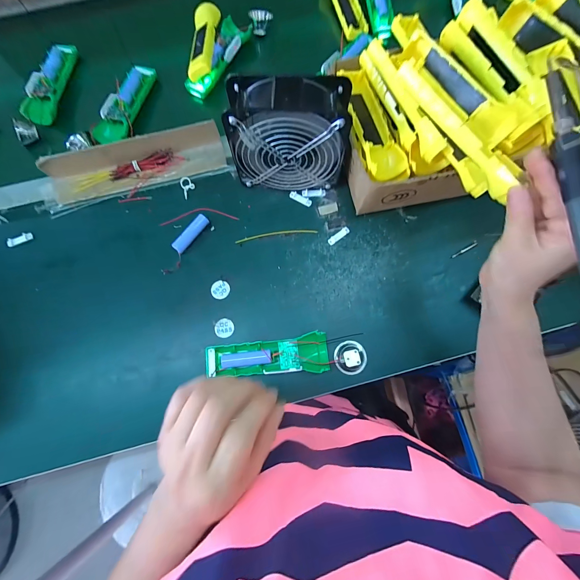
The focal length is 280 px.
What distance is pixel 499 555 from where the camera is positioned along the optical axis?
17.3 cm

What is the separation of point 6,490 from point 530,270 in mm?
1658

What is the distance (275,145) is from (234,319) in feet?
0.79

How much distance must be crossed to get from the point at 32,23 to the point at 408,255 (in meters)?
0.98

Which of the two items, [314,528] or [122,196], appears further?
[122,196]

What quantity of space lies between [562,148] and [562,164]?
12mm

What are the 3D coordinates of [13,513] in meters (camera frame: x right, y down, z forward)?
(-1.007, 0.815, 1.035)

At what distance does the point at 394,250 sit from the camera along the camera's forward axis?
0.43m

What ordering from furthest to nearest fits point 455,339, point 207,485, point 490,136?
point 455,339, point 490,136, point 207,485

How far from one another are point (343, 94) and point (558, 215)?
0.26m

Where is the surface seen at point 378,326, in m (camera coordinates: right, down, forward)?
(0.127, 0.052, 0.409)

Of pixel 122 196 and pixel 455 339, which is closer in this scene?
pixel 455 339

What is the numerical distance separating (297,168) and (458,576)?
421 millimetres

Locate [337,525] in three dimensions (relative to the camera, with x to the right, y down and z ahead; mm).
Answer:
(31, 155, 188)

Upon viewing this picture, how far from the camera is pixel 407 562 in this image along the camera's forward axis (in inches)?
6.80

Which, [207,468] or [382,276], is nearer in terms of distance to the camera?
[207,468]

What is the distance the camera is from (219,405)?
18.1cm

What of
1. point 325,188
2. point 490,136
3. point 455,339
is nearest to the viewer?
point 490,136

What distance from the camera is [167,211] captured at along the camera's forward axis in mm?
452

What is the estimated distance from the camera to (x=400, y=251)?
431 millimetres

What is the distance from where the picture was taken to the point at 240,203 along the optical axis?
0.45 metres

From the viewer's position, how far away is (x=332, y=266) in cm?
42.7

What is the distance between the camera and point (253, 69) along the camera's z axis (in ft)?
1.92
